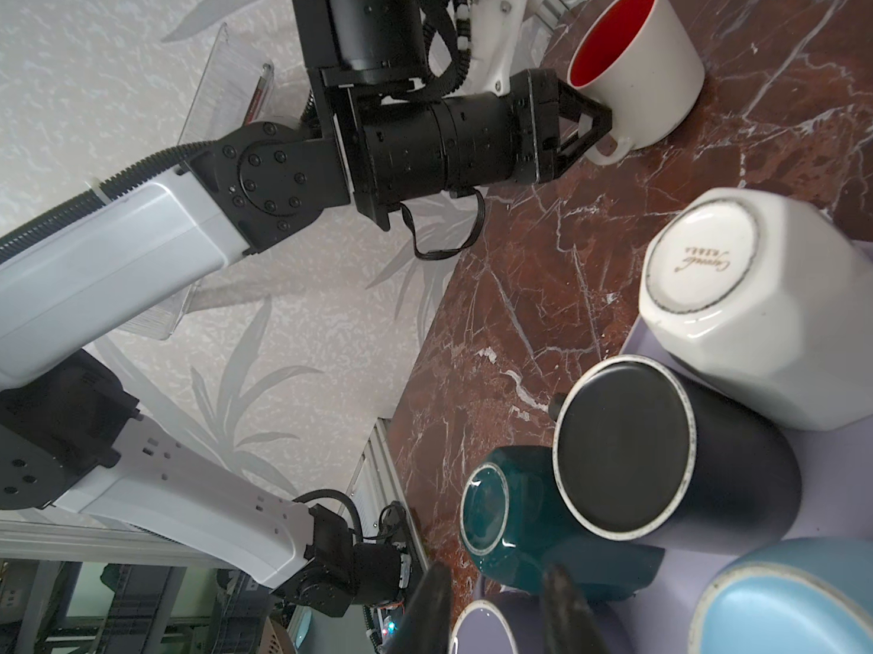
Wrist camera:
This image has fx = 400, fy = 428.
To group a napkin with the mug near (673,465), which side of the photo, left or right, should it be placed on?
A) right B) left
A
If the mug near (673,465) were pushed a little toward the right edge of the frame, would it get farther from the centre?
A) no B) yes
B
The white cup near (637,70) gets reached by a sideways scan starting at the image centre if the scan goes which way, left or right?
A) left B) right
B
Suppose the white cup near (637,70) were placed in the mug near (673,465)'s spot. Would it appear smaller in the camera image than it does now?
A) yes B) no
B
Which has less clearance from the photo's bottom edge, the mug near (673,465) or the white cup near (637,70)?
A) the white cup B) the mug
B
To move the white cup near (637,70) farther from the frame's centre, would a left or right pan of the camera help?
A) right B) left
B
